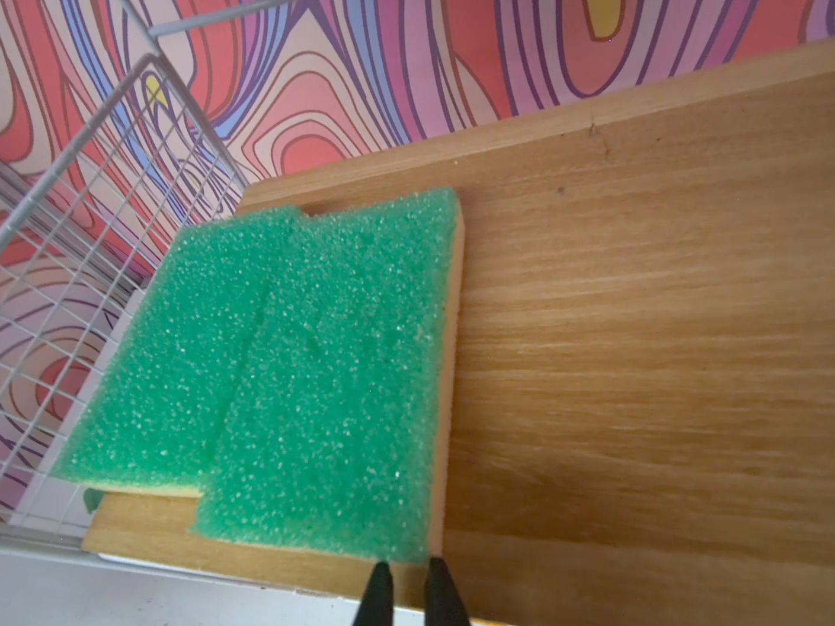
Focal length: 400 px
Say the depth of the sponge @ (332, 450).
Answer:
approx. 4.4 inches
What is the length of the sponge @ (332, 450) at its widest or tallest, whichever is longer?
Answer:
approx. 4.4 inches
